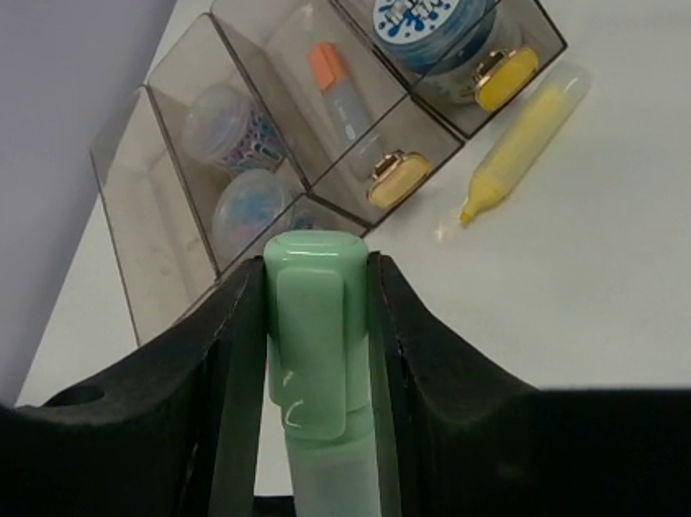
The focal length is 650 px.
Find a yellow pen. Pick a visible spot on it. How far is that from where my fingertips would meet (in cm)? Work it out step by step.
Where the fingertips would meet: pixel (319, 274), depth ≈ 14.9 cm
Yellow pen: pixel (562, 89), depth ≈ 34.8 cm
Forward = object depth - fingertip depth = 34.8 - 14.9 = 19.9 cm
Right of the fingertips ≈ 12.4 cm
Down from the fingertips ≈ -7.4 cm
Total distance = sqrt(forward^2 + right^2 + down^2) = sqrt(19.9^2 + 12.4^2 + (-7.4)^2) = 24.6 cm
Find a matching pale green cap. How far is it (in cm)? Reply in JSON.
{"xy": [315, 267], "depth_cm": 13.6}
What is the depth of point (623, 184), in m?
0.318
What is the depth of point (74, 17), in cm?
61.5
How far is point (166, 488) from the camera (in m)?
0.061
